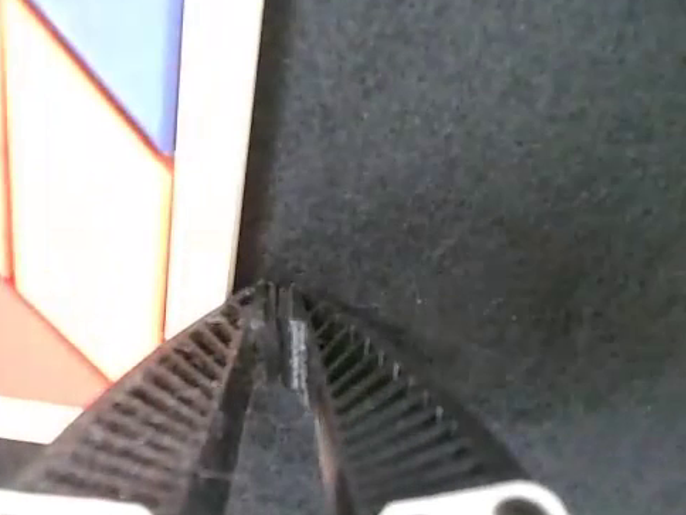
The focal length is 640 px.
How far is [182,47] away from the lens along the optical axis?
100 mm

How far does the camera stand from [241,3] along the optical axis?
0.319 ft

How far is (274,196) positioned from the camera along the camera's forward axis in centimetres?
11.2

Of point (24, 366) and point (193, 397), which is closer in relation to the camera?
point (193, 397)

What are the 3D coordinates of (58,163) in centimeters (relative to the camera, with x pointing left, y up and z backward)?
(4.9, 1.6, -10.9)

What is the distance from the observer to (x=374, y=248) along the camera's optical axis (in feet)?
0.38

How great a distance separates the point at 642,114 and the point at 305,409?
8.3cm

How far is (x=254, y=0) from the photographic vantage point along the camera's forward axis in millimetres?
97

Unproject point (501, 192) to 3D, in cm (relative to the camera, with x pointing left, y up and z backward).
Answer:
(-2.7, 1.1, -11.2)

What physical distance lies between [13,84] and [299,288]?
0.06m

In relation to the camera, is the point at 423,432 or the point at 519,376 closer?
the point at 423,432

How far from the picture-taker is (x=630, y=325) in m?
0.12

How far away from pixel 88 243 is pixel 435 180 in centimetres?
6.3

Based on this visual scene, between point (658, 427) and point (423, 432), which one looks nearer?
point (423, 432)

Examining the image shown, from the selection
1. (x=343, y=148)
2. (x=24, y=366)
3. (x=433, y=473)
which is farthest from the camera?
(x=24, y=366)

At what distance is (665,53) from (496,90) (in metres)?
0.03

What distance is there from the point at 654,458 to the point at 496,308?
51 mm

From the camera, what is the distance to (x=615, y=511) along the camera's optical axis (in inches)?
5.77

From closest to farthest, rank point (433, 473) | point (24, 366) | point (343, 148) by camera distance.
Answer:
point (433, 473), point (343, 148), point (24, 366)

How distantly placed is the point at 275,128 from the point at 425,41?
2.8 cm

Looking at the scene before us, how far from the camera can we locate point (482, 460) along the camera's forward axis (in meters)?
0.09

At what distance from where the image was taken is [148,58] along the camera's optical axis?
0.332ft

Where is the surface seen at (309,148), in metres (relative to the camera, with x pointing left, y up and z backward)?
(0.006, 0.019, -0.108)
